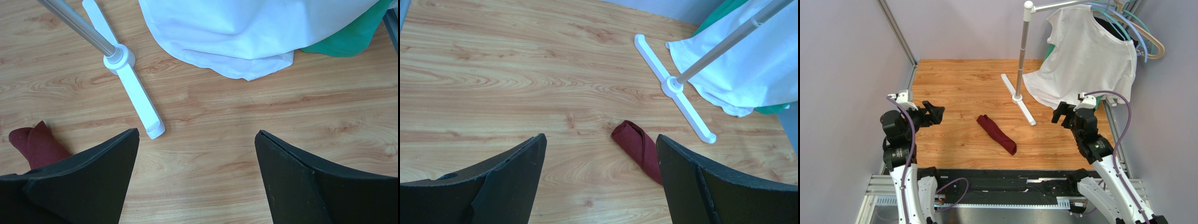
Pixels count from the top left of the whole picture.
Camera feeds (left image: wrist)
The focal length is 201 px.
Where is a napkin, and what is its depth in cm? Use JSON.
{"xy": [39, 145], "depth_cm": 38.9}
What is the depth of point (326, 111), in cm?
31.6
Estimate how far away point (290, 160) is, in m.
0.093
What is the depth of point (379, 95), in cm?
30.6
